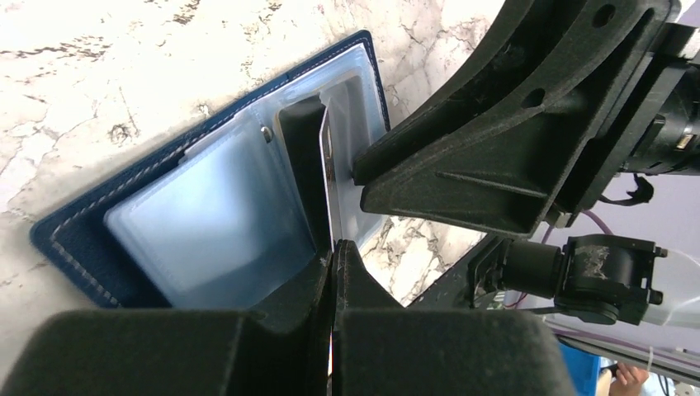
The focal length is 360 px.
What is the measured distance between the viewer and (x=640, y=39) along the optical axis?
119mm

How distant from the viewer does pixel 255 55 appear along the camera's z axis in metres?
0.14

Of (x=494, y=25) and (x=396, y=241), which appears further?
(x=396, y=241)

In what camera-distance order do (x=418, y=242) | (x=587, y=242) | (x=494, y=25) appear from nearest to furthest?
(x=494, y=25) → (x=418, y=242) → (x=587, y=242)

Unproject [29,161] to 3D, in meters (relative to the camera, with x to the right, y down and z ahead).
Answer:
(-0.085, -0.011, 0.092)

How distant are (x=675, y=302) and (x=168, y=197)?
0.41 metres

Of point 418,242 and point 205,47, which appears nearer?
point 205,47

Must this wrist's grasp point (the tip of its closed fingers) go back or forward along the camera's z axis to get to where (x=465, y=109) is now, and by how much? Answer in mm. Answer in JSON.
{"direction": "forward", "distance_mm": 25}

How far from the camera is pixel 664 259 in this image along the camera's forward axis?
0.34m

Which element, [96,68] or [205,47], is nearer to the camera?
[96,68]

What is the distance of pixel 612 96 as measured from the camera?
130 mm

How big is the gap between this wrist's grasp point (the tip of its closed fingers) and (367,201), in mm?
25

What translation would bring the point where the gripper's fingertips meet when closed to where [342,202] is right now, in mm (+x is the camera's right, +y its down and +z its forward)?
(2, -19, 33)

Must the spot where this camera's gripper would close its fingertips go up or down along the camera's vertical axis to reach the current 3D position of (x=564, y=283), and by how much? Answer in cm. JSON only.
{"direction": "down", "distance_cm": 6.7}

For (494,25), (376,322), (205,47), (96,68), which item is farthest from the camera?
(494,25)

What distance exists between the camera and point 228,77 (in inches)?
5.23

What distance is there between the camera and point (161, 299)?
0.403 feet

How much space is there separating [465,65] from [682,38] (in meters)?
0.08

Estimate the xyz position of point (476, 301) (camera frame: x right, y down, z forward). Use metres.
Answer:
(0.131, 0.105, 0.380)

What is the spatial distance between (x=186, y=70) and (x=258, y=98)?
29 mm

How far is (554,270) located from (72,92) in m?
0.43

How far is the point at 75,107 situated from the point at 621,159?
0.20 metres

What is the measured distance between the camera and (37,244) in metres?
0.10

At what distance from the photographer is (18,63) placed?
88 millimetres

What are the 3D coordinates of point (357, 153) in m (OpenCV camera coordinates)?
(0.002, -0.026, 0.188)

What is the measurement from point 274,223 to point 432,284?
0.19 m

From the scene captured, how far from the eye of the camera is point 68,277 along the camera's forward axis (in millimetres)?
101
